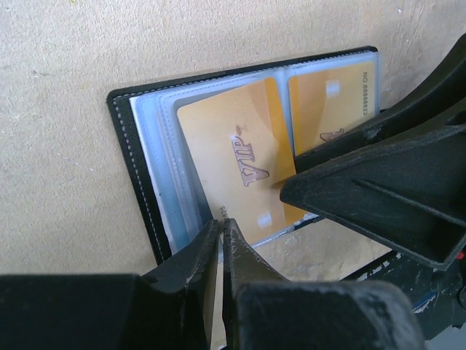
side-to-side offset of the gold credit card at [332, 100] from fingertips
right 6.5 cm
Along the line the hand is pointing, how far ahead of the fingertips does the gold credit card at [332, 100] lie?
6.3 cm
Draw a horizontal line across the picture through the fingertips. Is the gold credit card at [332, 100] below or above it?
above
